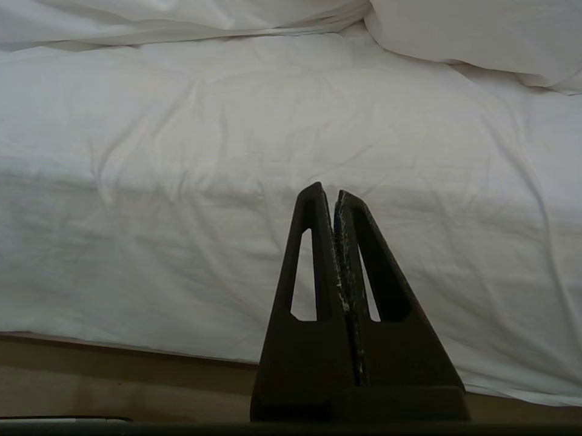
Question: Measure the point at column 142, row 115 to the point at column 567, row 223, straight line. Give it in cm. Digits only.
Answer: 36

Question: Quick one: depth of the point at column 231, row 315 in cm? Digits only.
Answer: 39

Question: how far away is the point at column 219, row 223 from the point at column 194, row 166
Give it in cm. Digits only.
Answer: 5

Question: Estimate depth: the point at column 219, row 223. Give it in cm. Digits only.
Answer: 33

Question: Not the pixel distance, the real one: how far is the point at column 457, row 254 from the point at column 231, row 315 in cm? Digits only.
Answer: 22

